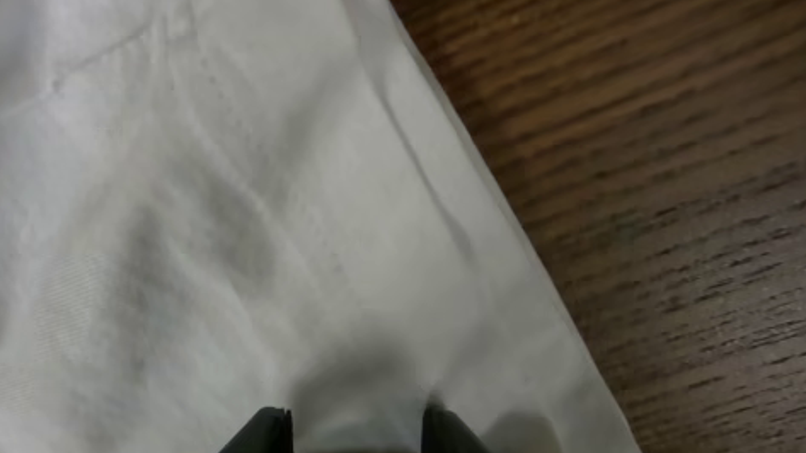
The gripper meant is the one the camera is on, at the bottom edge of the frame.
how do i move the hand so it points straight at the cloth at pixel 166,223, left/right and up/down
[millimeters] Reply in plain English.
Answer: Centering the claw on the cloth at pixel 166,223 means moving it 34mm left and 32mm up.
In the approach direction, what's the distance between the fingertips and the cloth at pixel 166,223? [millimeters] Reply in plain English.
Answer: The axial distance from the jaws to the cloth at pixel 166,223 is 17mm.
